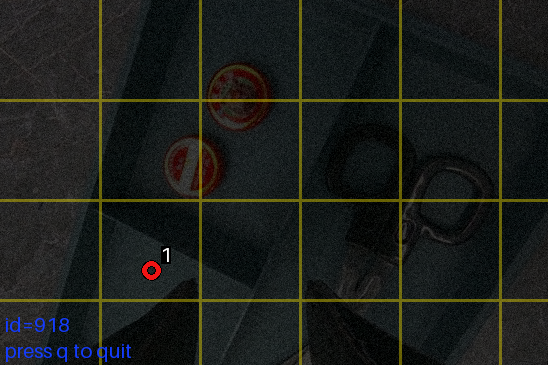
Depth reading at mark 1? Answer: approx. 21.0 centimetres
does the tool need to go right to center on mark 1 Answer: nope
